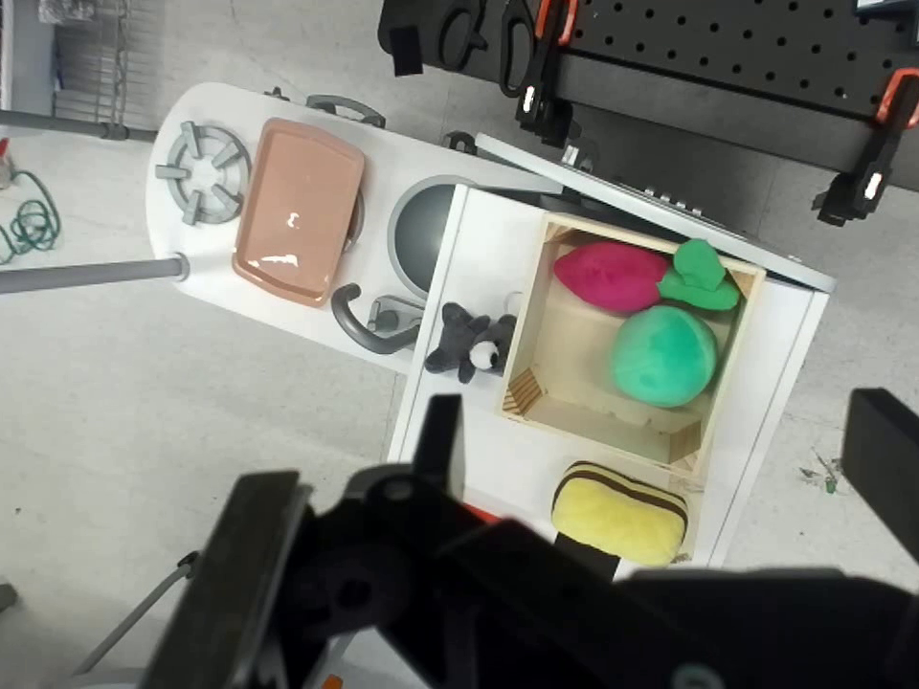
The plush toy is roughly five centimetres across.
The grey plush animal has a depth from the camera of forty-eight centimetres.
The physical length of the plush toy comes to roughly nine centimetres.
In reality, the green ball is six centimetres wide.
Going straight from the pink plush seen at (612,277) to the green ball seen at (664,356) covers six centimetres.
The box has a depth from the camera of forty-nine centimetres.
